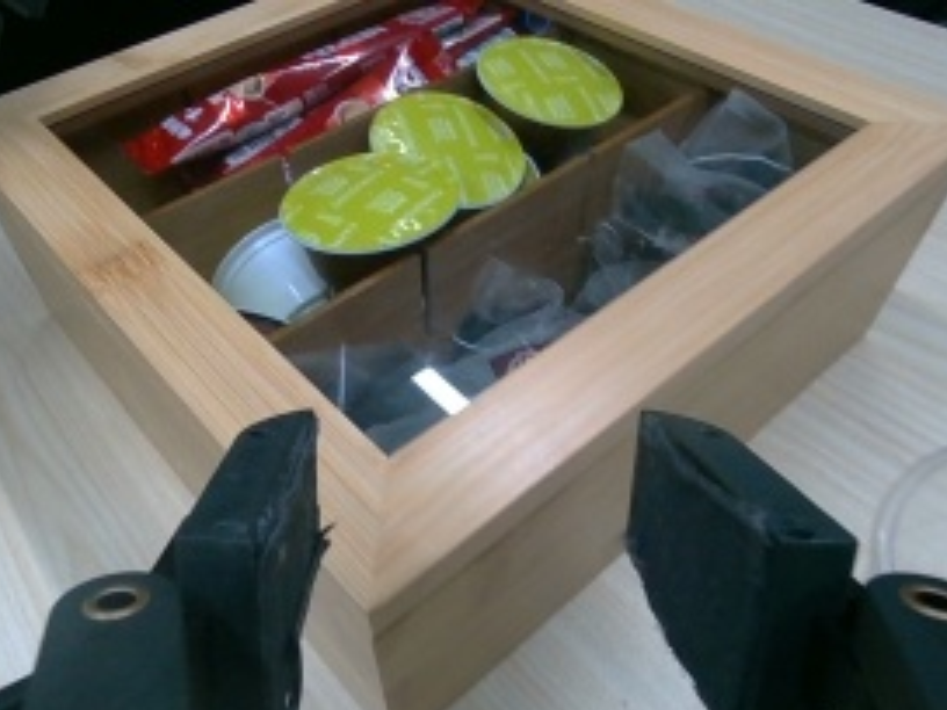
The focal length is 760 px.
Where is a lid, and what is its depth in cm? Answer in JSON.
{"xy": [548, 78], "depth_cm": 26.8}
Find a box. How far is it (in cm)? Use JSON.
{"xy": [478, 516], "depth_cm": 14.3}
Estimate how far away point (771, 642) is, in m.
0.072
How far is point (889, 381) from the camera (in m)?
0.271
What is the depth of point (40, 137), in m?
0.237
